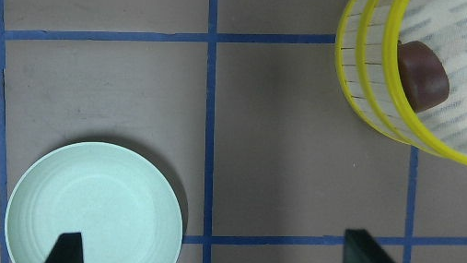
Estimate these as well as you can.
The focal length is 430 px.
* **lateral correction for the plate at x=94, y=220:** left
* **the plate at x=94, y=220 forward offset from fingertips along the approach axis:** 0.329 m
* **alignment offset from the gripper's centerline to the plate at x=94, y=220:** left: 0.113 m and down: 0.135 m
